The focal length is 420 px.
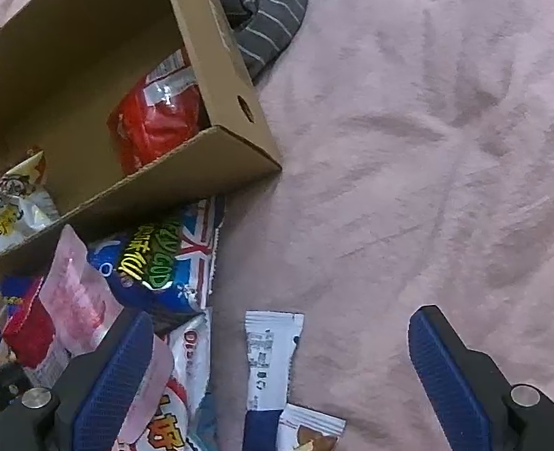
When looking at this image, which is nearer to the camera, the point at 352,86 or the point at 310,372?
the point at 310,372

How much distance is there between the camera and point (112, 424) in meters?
0.084

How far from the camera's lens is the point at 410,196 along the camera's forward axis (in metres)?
0.217

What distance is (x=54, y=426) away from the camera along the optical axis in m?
0.069

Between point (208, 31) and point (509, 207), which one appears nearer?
point (509, 207)

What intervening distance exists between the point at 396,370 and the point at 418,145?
0.125 meters

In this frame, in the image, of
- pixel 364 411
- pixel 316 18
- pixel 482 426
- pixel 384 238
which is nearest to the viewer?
pixel 482 426

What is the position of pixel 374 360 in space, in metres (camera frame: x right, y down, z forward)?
(0.045, 0.062, 0.183)

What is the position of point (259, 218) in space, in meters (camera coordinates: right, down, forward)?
(-0.011, -0.004, 0.256)

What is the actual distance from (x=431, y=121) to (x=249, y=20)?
0.167m

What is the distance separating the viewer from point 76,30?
0.297 meters

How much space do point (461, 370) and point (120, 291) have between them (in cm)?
16.2

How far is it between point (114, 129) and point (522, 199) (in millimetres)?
281

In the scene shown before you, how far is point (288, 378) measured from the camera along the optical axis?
193 millimetres

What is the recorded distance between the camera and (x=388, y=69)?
0.255 metres

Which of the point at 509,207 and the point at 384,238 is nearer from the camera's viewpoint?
the point at 509,207

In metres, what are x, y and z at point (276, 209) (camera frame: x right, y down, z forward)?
(0.000, -0.010, 0.252)

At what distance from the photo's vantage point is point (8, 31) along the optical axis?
0.856 ft

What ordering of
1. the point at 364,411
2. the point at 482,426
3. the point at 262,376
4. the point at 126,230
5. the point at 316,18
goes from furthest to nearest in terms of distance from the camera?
the point at 316,18
the point at 126,230
the point at 262,376
the point at 364,411
the point at 482,426

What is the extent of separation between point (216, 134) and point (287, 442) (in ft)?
0.467

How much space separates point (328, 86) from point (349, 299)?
0.146 m

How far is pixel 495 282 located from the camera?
175 millimetres

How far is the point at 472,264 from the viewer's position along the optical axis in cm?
18.1
